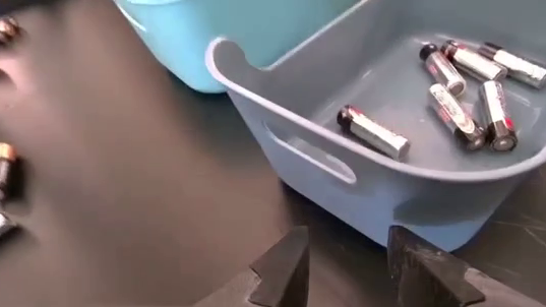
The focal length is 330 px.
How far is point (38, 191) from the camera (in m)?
0.227
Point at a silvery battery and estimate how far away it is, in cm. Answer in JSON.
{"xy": [469, 133], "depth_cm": 18.5}
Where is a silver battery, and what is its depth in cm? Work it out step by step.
Position in the image: (469, 61)
Edge pixels: (443, 47), (501, 78)
Size in the image = √((501 - 443)² + (78 - 47)²) = 66 px
Actual size ≈ 4.6 cm
Distance = focal length · actual size / size in the image = 330 · 4.6 / 66 = 23.0 cm
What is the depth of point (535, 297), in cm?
13.8
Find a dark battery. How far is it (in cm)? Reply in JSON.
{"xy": [1, 154], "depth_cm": 23.4}
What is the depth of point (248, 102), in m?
0.128
